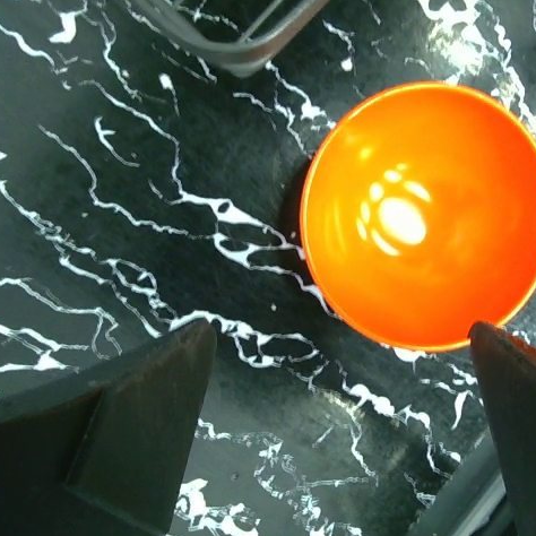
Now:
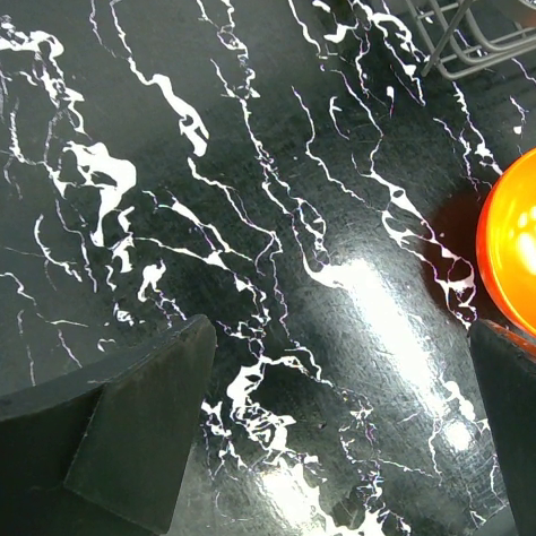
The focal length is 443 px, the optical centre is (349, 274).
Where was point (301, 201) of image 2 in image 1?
[114, 262]
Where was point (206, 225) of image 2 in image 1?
[19, 331]
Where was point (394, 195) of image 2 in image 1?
[219, 210]
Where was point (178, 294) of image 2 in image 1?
hidden
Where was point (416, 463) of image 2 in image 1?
[346, 473]
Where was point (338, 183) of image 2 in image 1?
[148, 224]
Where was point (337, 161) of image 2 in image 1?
[135, 198]
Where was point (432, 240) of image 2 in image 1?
[284, 245]
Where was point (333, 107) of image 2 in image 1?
[102, 133]
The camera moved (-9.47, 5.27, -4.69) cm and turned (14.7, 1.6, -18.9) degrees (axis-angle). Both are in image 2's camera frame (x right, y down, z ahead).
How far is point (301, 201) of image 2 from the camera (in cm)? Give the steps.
Same point in image 1: (114, 262)
Lens distortion: small
With the camera's turn undone = (114, 262) rotated by (-14.7, -1.6, 18.9) degrees = (95, 296)
Disparity in x = 95 - 301 = -206 px
Pixels from centre = 95 - 349 = -254 px
Depth = (focal length * move right - pixels from centre * move ahead) / disparity = (443 * (-9.47) - (-254) * (-4.69)) / (-206) = (-4195.21 - 1191.26) / (-206) = -5386.47 / (-206) = 26.1 cm
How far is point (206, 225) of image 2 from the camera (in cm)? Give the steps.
Same point in image 1: (19, 331)
Lens distortion: small
With the camera's turn undone = (19, 331) rotated by (-14.7, -1.6, 18.9) degrees = (-33, 331)
Disparity in x = -33 - 206 = -239 px
Pixels from centre = -33 - 349 = -382 px
Depth = (focal length * move right - pixels from centre * move ahead) / disparity = (443 * (-9.47) - (-382) * (-4.69)) / (-239) = (-4195.21 - 1791.58) / (-239) = -5986.79 / (-239) = 25.0 cm
